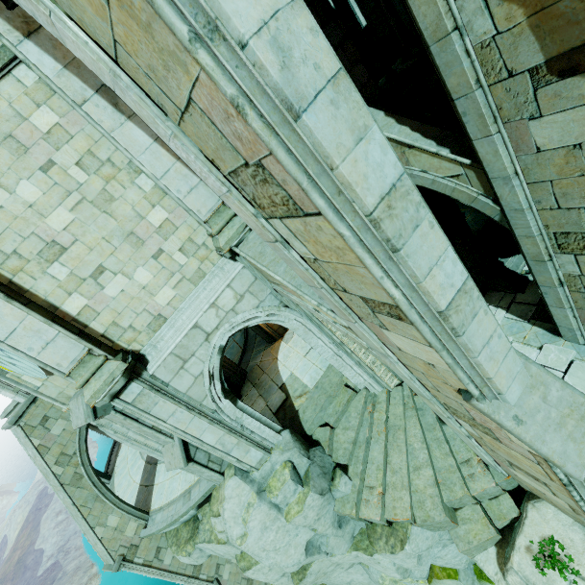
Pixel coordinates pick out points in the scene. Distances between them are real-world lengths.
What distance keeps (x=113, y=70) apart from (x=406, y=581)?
15.4 m

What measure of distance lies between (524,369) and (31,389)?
372 inches

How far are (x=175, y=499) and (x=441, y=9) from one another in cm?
1654

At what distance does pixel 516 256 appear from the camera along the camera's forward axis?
37.3ft

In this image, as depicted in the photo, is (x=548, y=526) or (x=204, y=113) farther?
(x=548, y=526)

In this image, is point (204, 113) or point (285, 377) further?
point (285, 377)

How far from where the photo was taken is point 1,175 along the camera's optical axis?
18.0 feet

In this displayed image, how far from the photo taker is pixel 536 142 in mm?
5196

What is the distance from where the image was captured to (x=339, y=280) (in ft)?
12.3

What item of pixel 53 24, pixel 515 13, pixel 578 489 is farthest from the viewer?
pixel 578 489

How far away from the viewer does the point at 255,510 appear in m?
8.07

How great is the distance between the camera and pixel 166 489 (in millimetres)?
13430

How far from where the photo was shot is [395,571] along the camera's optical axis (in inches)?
359

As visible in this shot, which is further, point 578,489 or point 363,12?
point 363,12

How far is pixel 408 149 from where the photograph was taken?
7.09 m

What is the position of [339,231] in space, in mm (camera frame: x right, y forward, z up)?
(371, 2438, 490)

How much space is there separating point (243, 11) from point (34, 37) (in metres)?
5.87

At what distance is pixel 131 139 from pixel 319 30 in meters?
5.18

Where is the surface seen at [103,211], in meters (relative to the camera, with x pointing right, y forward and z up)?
(-3.93, 6.29, 1.68)

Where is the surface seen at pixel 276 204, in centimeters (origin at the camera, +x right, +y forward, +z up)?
(-17, 306, 89)

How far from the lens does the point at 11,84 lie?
532 cm

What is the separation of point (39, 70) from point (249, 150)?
5.35 meters

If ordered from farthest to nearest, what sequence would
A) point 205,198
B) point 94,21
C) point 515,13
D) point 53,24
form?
point 205,198, point 515,13, point 53,24, point 94,21
